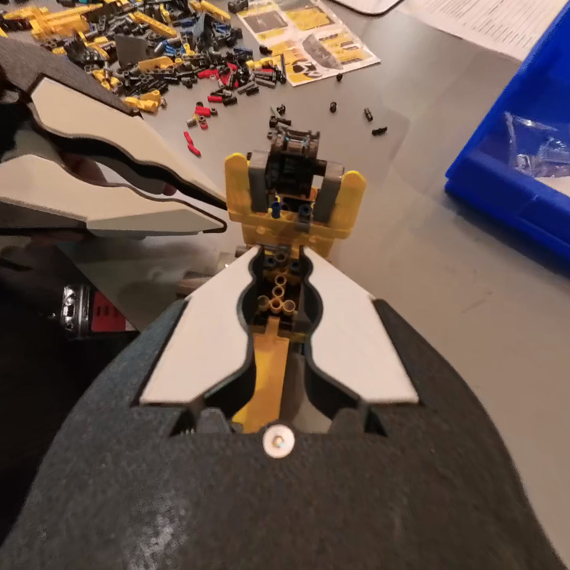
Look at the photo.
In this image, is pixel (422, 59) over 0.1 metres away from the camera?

Yes.

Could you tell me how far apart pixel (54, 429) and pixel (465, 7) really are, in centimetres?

71.6 centimetres.

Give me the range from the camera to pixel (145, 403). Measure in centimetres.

6.4 centimetres.

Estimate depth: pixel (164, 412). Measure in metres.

0.062 metres.

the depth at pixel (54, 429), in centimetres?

20.7 centimetres.

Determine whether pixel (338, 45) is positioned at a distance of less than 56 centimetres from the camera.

Yes.

